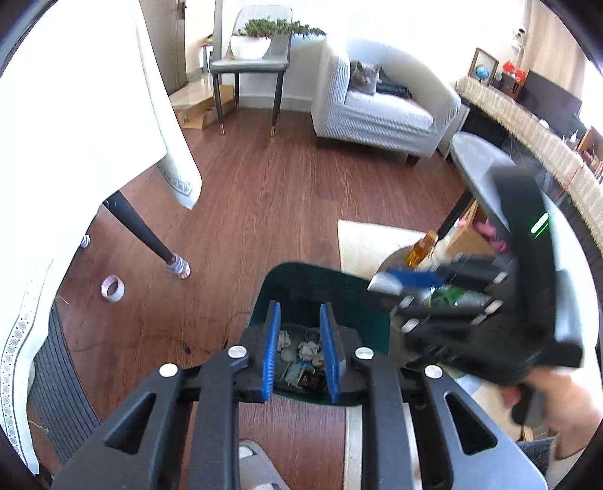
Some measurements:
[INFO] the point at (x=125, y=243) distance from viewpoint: 691 mm
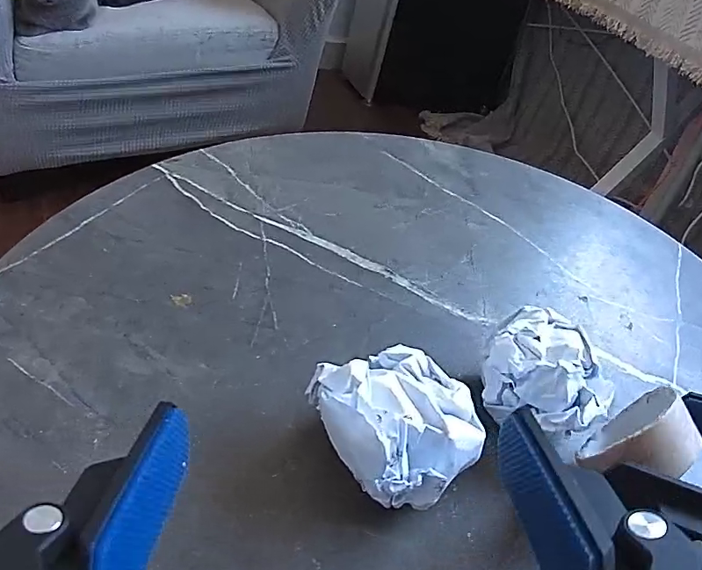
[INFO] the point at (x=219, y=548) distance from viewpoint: 143 mm
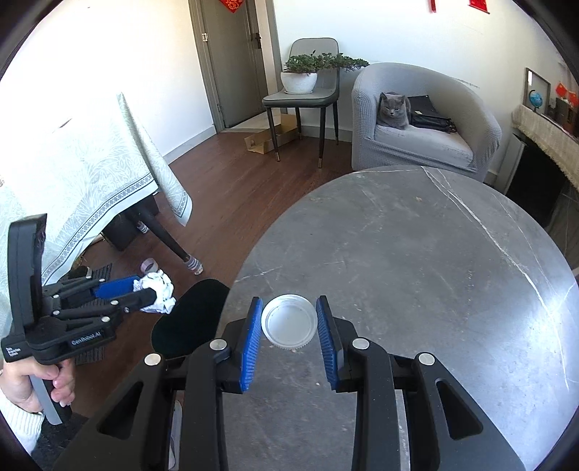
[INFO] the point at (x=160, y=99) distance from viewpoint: 1371 mm
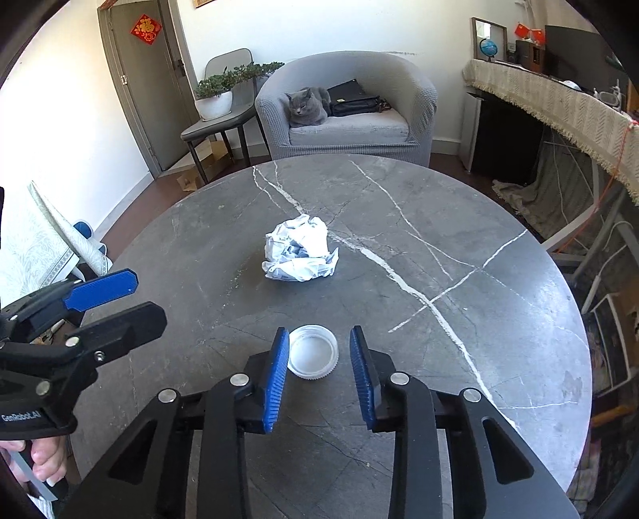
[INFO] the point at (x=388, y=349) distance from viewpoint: 133 mm
